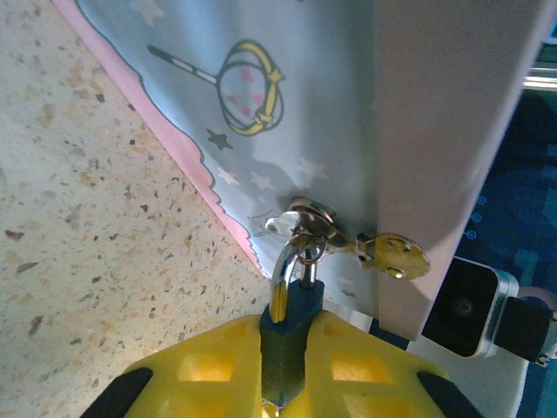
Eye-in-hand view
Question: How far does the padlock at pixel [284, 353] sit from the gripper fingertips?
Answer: 1.2 cm

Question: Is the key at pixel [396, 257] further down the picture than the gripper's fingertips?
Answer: no

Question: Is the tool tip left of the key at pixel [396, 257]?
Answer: yes

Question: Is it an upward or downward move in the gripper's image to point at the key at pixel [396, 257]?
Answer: up

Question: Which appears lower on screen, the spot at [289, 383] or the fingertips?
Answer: the spot at [289, 383]

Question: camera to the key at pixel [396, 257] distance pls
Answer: 8.2 cm

